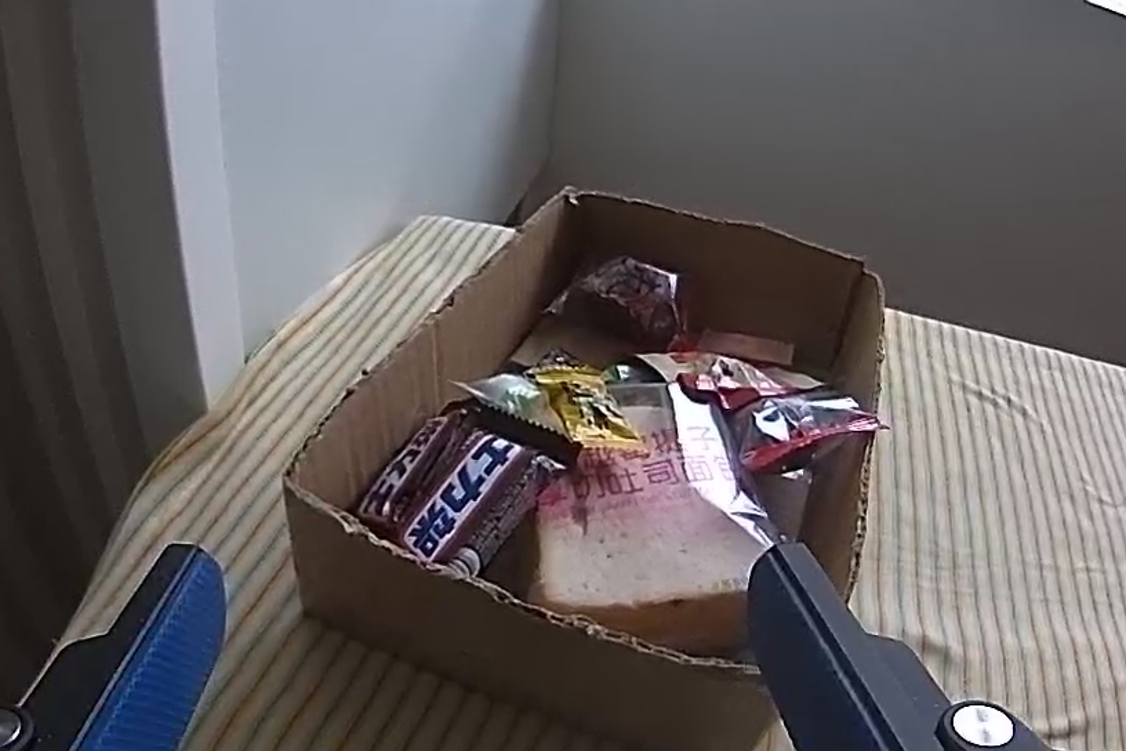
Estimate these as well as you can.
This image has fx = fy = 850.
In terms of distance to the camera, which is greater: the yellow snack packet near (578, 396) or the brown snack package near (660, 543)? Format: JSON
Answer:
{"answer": "yellow snack packet"}
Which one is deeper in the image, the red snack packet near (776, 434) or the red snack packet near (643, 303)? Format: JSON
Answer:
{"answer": "red snack packet near (643, 303)"}
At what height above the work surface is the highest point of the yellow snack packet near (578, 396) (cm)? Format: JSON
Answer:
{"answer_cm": 5.1}
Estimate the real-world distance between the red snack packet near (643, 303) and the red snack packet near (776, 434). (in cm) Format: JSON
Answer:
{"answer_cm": 12.4}
